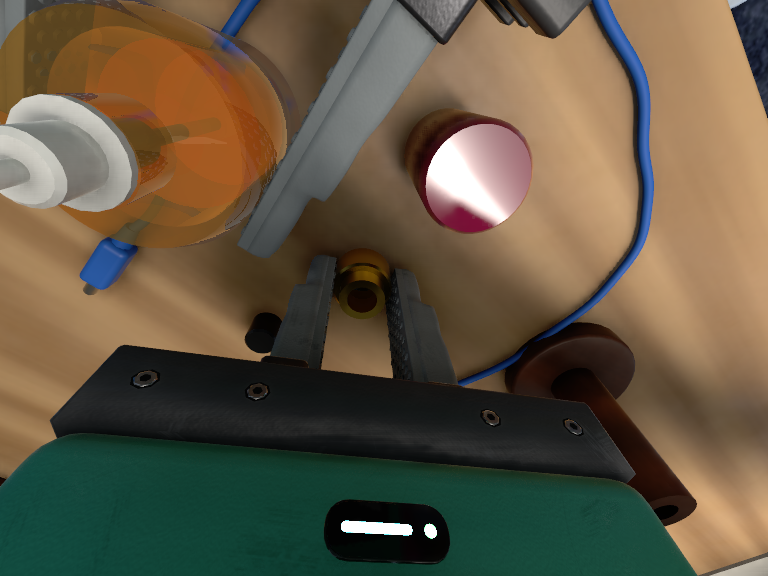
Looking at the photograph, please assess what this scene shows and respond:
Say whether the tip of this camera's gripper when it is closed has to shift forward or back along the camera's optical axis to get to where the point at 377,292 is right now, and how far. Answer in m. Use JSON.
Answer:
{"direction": "back", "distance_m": 0.019}

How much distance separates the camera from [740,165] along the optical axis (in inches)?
5.91

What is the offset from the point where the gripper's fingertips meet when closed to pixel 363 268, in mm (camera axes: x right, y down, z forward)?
(2, -5, -16)

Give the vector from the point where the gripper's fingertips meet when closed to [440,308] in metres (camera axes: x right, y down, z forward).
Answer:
(0.041, 0.015, 0.017)

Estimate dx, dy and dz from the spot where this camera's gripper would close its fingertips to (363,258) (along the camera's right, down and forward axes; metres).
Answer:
(0.001, -0.009, -0.012)

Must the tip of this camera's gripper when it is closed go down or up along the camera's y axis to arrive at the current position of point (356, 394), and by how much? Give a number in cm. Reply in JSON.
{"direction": "down", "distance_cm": 2.7}

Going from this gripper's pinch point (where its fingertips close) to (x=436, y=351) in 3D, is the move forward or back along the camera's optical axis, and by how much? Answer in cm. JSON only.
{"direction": "back", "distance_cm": 5.2}

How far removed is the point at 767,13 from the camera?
0.763m

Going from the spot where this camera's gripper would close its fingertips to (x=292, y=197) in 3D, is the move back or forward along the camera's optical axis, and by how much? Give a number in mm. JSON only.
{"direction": "back", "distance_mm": 75}

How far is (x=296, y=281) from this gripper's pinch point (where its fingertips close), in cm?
3.3

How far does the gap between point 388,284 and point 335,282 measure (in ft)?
0.078

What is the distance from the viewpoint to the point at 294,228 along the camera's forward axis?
15.6cm

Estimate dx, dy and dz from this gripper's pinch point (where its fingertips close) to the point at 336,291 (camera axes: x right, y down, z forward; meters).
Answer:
(-0.011, 0.005, -0.010)

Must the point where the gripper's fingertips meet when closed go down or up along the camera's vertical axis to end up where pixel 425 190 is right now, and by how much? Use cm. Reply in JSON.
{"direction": "up", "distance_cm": 2.5}

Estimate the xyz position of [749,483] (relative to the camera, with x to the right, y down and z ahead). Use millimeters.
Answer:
(310, 166, 288)

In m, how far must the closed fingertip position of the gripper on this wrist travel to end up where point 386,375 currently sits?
0.071

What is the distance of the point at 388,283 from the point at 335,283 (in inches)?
0.94

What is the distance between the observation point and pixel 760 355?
0.692 ft

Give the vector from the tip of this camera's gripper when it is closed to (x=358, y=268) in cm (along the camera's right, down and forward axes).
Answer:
(-0.1, -0.5, -1.6)

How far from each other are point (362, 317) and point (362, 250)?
0.032 meters
